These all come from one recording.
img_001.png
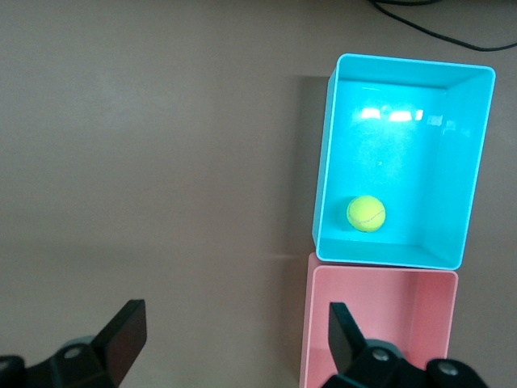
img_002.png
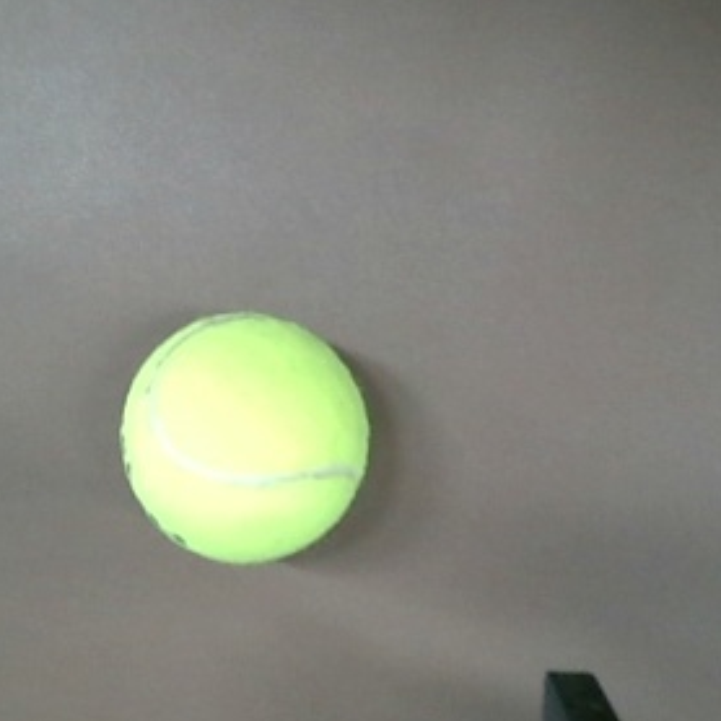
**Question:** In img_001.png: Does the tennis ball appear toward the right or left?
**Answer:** right

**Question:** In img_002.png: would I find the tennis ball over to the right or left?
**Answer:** left

